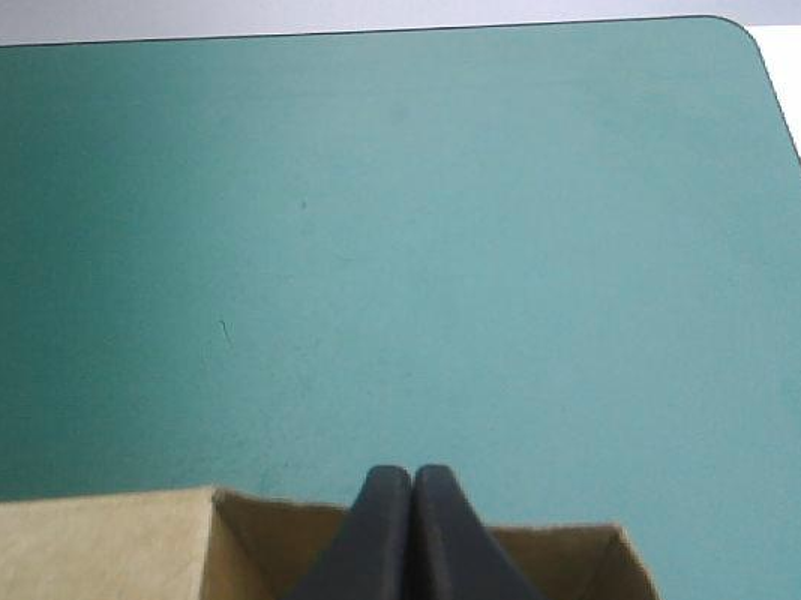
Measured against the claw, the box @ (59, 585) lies left.
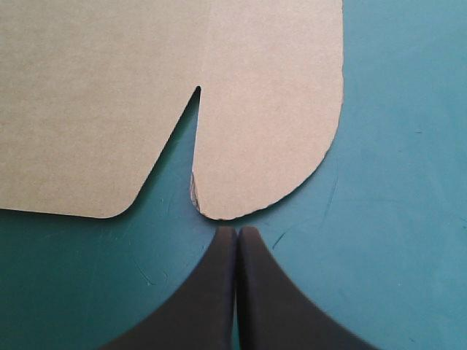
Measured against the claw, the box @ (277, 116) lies right.
